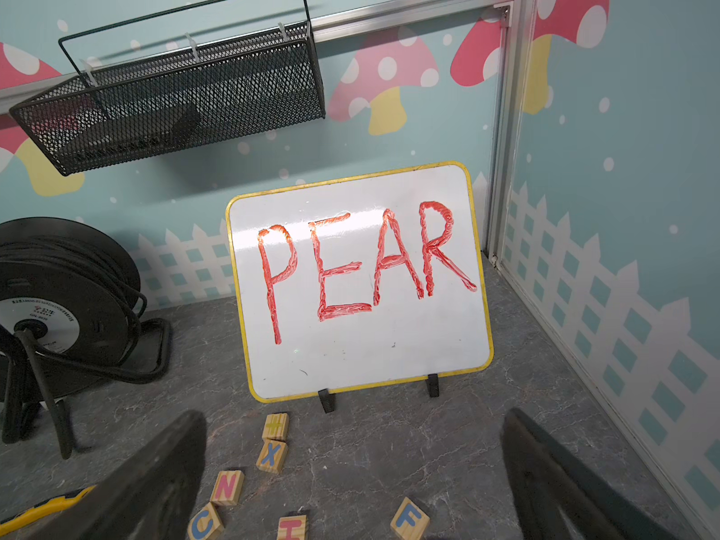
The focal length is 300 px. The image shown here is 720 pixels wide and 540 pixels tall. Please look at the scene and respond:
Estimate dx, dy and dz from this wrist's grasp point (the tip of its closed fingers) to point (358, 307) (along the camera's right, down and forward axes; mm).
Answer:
(-2, 1, 340)

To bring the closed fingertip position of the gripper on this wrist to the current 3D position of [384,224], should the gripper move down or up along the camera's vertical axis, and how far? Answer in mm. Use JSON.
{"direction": "up", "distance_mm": 109}

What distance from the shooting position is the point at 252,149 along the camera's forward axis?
1.862ft

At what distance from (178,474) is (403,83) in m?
0.593

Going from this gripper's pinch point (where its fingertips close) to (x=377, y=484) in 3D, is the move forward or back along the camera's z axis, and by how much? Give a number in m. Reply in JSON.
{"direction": "forward", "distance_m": 0.268}

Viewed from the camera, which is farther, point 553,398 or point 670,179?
point 553,398

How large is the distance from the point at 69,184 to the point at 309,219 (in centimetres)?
51.5

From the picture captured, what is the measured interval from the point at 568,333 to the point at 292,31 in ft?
2.076

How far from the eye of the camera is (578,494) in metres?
0.068

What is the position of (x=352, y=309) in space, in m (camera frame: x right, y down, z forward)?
(-0.012, 0.053, 0.436)

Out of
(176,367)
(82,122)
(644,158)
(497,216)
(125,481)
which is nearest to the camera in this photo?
(125,481)

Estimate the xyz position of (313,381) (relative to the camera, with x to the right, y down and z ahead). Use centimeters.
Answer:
(-6.8, 14.9, 43.8)

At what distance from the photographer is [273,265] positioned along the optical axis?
431 millimetres

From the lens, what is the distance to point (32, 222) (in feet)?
1.487

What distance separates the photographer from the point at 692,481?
34.6cm

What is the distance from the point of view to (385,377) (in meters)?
0.440

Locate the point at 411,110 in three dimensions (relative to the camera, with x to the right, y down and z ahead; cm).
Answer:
(9.5, -27.8, 55.6)

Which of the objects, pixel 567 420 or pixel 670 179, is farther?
pixel 567 420

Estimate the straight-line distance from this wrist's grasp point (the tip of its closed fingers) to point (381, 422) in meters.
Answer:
0.357

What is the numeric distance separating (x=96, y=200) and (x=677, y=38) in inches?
34.56

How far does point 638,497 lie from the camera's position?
1.072 ft

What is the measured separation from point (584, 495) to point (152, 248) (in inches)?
30.64

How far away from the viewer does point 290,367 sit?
43.7 centimetres

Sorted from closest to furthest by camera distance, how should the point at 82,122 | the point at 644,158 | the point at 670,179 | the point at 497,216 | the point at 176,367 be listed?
the point at 670,179
the point at 644,158
the point at 82,122
the point at 176,367
the point at 497,216

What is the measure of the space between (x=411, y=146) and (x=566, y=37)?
10.43 inches

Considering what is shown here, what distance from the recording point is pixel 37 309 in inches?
16.35

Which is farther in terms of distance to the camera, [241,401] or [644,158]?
[241,401]
